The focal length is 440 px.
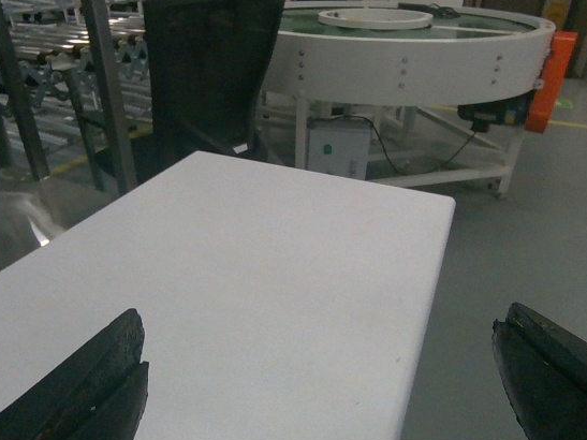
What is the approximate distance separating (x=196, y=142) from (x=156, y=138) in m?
0.12

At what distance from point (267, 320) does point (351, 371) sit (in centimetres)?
10.5

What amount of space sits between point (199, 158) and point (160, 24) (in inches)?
16.95

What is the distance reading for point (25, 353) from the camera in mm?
415

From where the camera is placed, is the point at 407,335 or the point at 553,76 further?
the point at 553,76

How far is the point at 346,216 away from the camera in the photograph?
2.126 feet

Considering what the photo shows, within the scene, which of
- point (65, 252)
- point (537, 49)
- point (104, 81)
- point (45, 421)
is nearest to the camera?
point (45, 421)

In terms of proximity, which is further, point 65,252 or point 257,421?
point 65,252

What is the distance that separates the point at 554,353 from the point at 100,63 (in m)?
1.11

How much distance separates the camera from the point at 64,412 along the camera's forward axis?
0.07m

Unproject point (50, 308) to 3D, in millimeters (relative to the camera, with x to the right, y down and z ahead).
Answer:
(-265, 97, 470)

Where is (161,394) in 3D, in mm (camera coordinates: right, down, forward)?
(-115, 153, 379)

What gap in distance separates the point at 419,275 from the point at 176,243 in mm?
317

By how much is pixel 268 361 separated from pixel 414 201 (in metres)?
0.39

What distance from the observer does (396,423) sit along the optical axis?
358 mm

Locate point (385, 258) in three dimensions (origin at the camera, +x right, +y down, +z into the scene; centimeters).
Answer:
(11.8, 4.9, 55.8)

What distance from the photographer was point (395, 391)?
383 millimetres

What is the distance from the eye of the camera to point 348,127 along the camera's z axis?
1.82 metres

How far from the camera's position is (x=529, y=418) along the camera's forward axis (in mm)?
93

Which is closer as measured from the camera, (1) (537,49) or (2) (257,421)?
(2) (257,421)

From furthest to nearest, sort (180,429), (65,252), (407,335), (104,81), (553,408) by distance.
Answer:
(104,81), (65,252), (407,335), (180,429), (553,408)

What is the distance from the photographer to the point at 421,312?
0.47m

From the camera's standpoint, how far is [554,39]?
1.91 meters
